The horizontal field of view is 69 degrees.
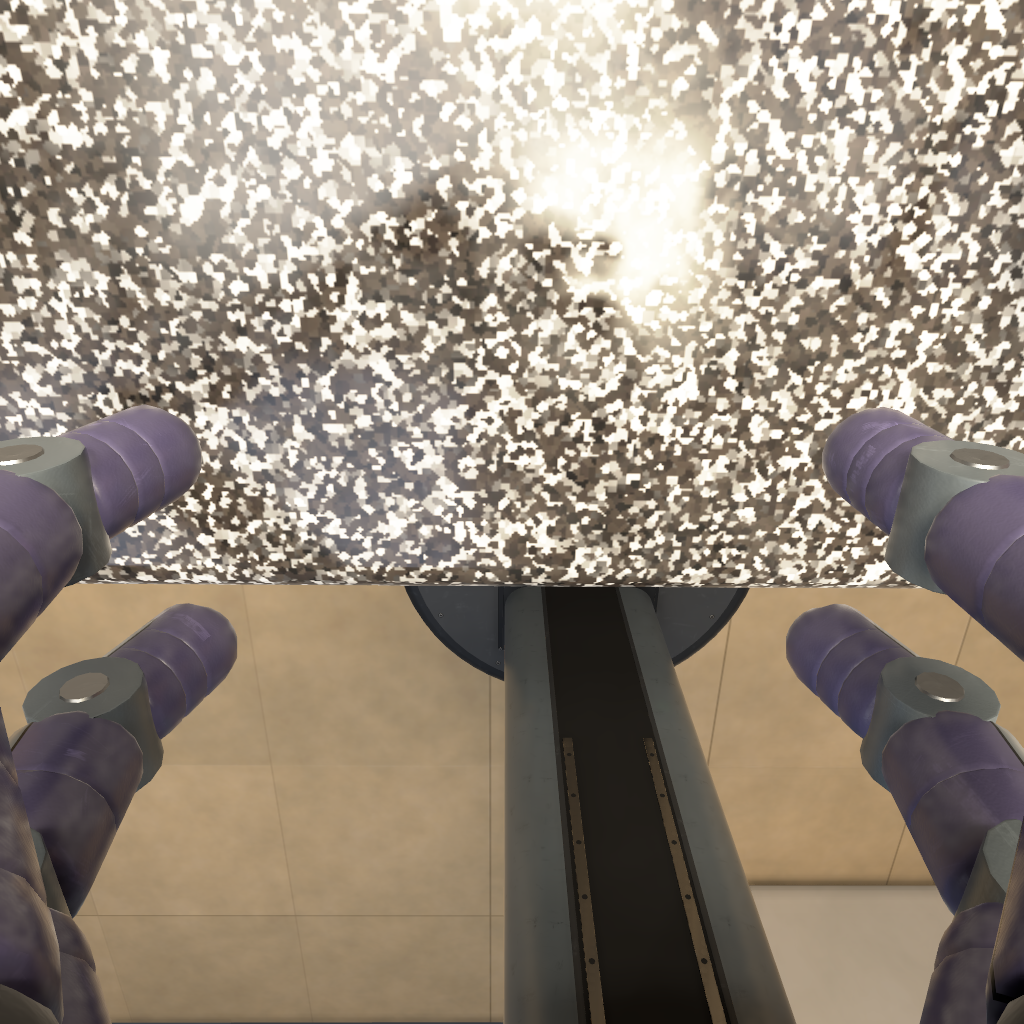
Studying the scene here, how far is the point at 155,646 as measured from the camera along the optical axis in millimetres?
145

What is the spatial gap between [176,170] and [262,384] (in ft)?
0.307

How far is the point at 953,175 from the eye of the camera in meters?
0.310

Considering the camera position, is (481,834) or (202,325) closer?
(202,325)

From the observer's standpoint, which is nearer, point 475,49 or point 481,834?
point 475,49

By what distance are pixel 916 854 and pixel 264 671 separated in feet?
5.331

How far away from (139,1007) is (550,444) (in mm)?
2430

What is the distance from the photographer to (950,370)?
34.5 centimetres

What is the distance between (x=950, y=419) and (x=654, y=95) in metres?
0.205

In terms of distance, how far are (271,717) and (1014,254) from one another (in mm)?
1609

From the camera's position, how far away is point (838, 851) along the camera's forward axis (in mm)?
1814

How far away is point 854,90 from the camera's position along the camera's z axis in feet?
0.975

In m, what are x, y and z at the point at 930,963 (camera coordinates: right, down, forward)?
(0.947, 1.022, 1.671)

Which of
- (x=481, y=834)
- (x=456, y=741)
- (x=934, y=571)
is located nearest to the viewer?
(x=934, y=571)

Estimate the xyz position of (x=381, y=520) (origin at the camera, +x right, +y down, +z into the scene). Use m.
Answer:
(-0.066, 0.004, 0.375)

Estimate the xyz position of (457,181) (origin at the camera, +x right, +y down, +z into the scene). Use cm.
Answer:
(-2.3, -13.9, 31.0)

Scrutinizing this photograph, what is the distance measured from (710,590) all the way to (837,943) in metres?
1.099

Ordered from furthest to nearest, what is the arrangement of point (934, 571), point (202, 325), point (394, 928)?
point (394, 928), point (202, 325), point (934, 571)

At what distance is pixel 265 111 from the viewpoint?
11.76 inches

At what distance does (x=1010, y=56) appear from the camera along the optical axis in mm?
293

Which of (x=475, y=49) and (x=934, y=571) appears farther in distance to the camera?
(x=475, y=49)

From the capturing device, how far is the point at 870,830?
1.785 meters

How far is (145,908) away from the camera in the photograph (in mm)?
1879
